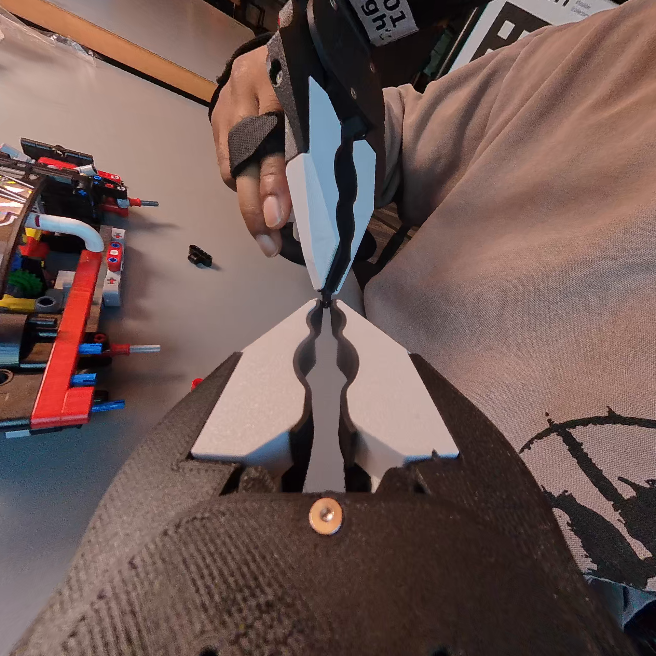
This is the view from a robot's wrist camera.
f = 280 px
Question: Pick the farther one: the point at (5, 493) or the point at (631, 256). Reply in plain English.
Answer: I think the point at (631, 256).

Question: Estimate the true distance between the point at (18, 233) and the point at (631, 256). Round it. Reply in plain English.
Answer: It comes to 32 cm.

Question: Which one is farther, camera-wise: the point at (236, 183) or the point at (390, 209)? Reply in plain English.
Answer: The more distant is the point at (390, 209).

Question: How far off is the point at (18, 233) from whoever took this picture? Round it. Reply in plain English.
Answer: It's 12 cm away.

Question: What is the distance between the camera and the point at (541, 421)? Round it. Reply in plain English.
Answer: Around 17 cm.

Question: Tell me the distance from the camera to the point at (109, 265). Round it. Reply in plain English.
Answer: Maybe 19 cm.

